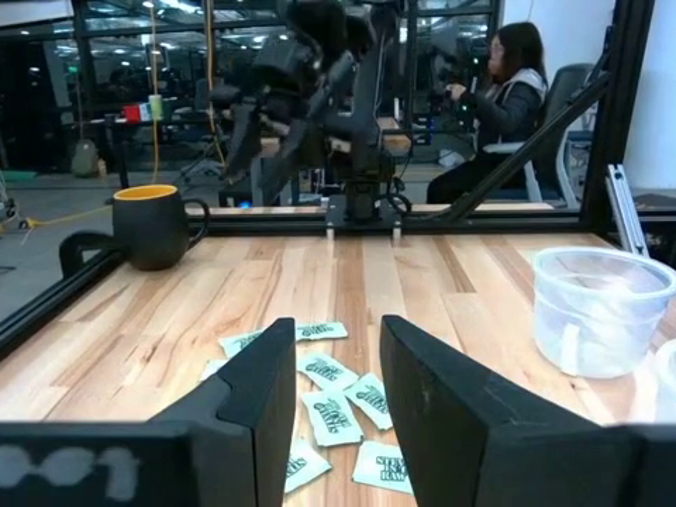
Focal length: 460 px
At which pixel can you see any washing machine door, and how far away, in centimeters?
I don't see any washing machine door in this image.
In this image, is the table seen at (438, 296) over 30 centimeters away from the camera? (Y/N)
Y
For this image, determine the depth of the spot at pixel (579, 38). Reply in plain English.
338.0 centimeters, roughly.
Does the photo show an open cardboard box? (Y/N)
N
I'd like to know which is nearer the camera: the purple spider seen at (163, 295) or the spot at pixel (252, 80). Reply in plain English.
This photo doesn't show any purple spider.
Can you tell how far the spot at pixel (638, 418) is from the camera? Reply in plain English.
Roughly 35.1 centimeters from the viewpoint.
